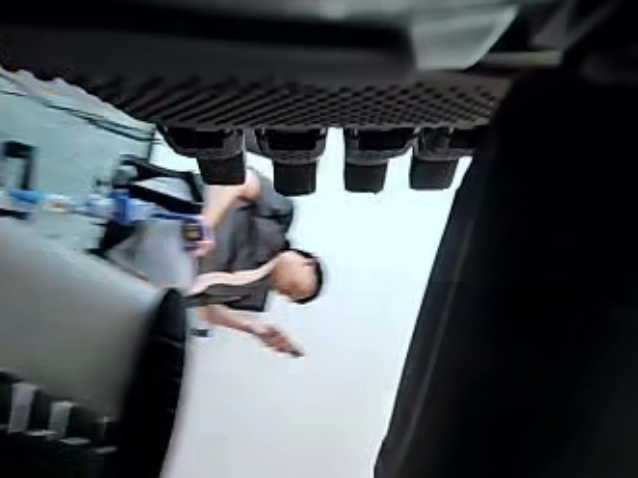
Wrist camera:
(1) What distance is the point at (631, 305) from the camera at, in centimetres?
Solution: 5.0
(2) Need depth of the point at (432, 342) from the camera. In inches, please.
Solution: 2.5
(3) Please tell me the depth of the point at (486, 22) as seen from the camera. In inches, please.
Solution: 2.0
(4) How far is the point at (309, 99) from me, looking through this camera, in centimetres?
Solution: 6.7
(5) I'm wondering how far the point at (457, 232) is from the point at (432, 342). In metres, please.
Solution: 0.012
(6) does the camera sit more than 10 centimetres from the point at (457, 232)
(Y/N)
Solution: N
